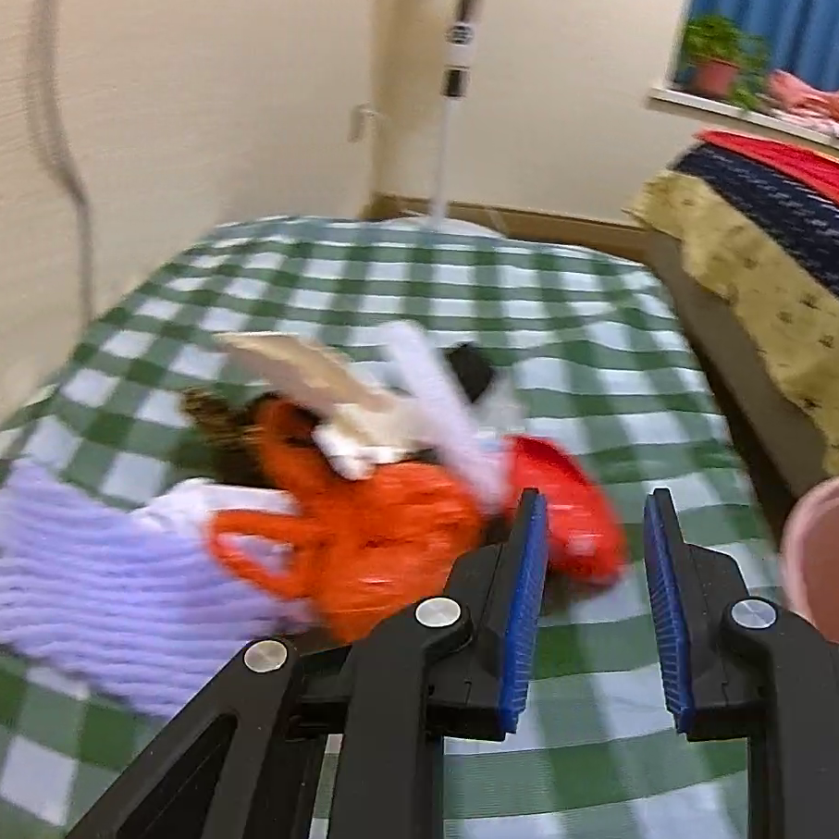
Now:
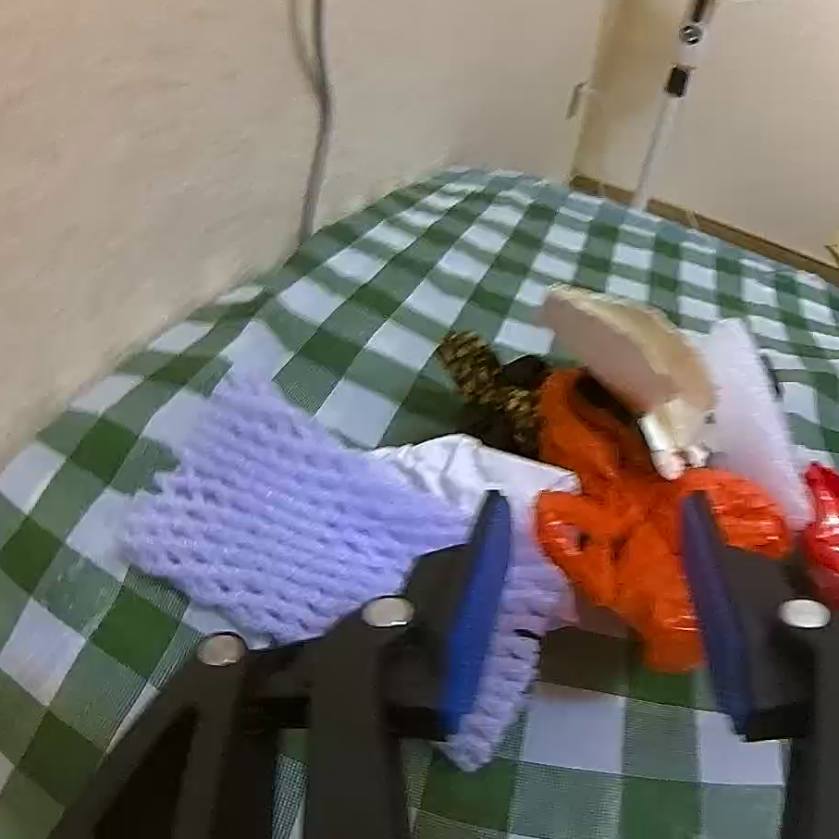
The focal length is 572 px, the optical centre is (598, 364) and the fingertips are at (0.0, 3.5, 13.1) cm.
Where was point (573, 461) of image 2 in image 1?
[286, 480]
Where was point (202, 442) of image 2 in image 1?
[12, 528]
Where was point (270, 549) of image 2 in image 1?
[71, 604]
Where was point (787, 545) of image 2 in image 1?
[477, 519]
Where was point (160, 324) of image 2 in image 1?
out of view
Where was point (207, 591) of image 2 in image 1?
[36, 647]
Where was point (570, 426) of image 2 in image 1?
[280, 451]
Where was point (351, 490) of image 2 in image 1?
[116, 543]
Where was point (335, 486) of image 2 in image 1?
[105, 541]
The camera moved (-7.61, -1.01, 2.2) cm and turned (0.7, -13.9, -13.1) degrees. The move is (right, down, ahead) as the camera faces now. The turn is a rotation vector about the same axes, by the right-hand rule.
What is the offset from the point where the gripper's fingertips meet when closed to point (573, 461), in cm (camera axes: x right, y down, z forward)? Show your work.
In image 1: (286, 480)
Lens distortion: too large to triangulate
Depth ~ 21.5 cm
Right of the camera = (x - centre x) * depth / focal length = (573 - 598) * 21.5 / 572 = -0.9 cm
Down from the camera = (y - centre y) * depth / focal length = (461 - 364) * 21.5 / 572 = 3.6 cm
From the fingertips = (right, down, depth) - fingertips = (-0.9, 3.6, 21.5) - (0.0, 3.5, 13.1) = (-0.9, 0.1, 8.4) cm
Between the fingers? no
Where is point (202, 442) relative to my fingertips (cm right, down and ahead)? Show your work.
In image 1: (12, 528)
Lens distortion: too large to triangulate
Depth ~ 16.3 cm
Right of the camera ~ -13.8 cm
Down from the camera ~ 2.7 cm
From the fingertips = (right, down, depth) - fingertips = (-13.8, 2.7, 16.3) - (0.0, 3.5, 13.1) = (-13.8, -0.8, 3.2) cm
Between the fingers? no
